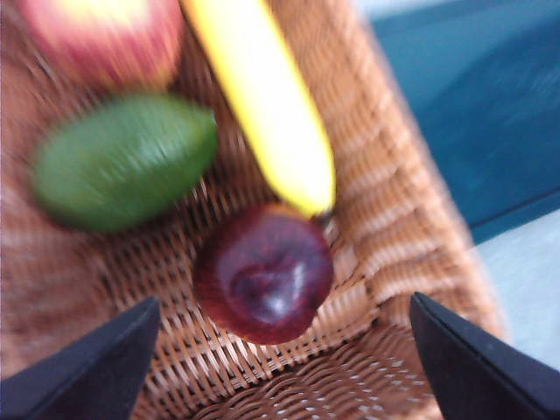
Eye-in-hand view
The red-yellow apple: lateral and vertical shift needed to align the TCP?
A. right: 77 mm; up: 81 mm
B. left: 77 mm; up: 81 mm
C. right: 77 mm; down: 81 mm
D. left: 77 mm; down: 81 mm
B

Is the gripper lined up with the green oval fruit to within 40 mm?
A. No
B. Yes
A

The gripper tips — how far from the plum?
A. 18 mm
B. 39 mm
C. 8 mm
D. 4 mm
B

What's the spacing between the jaw tips and the wicker basket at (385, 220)?
A. 96 mm
B. 60 mm
A

